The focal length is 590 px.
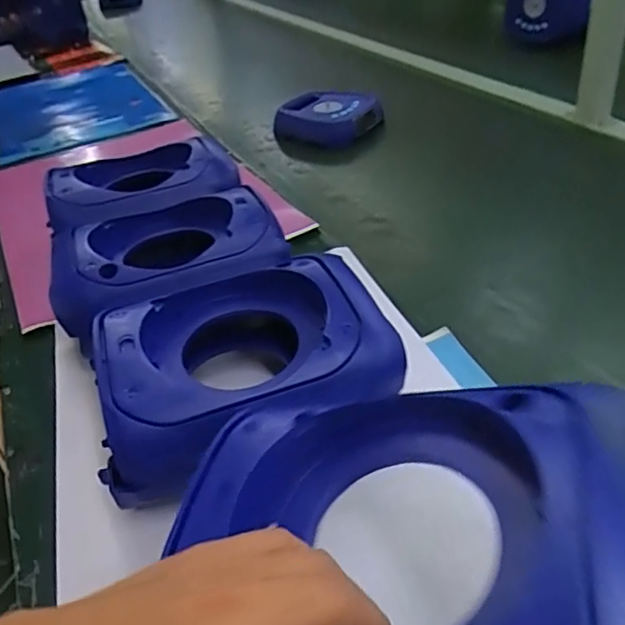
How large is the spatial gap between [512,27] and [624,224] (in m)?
0.622

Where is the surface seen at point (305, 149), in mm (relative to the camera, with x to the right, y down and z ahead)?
(-13, -290, 1052)

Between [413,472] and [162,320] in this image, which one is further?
[162,320]

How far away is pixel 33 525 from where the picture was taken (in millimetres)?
459

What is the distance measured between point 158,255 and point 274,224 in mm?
150

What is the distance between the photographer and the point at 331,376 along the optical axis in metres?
0.428

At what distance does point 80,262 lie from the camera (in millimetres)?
542

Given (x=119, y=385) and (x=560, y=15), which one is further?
(x=560, y=15)

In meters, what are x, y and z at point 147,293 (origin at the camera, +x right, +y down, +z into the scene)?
(-0.144, -0.017, 0.516)

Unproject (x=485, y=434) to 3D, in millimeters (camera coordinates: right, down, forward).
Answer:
(84, 59, 289)

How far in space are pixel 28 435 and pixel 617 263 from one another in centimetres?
129.8

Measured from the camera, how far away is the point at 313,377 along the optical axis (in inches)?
16.79

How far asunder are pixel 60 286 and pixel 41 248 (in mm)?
667

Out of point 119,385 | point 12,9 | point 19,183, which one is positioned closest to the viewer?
point 119,385

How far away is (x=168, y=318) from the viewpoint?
0.491 metres

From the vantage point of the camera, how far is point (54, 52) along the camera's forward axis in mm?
1803

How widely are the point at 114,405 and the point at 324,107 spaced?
82.6cm

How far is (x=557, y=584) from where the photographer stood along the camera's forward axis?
0.214 m

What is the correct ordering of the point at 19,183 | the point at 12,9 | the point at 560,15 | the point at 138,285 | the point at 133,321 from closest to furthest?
the point at 133,321 → the point at 138,285 → the point at 19,183 → the point at 12,9 → the point at 560,15

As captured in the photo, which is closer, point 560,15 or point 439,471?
point 439,471

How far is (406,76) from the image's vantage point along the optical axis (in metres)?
1.129

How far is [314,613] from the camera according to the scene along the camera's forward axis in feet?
0.742

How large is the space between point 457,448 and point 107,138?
107.5cm
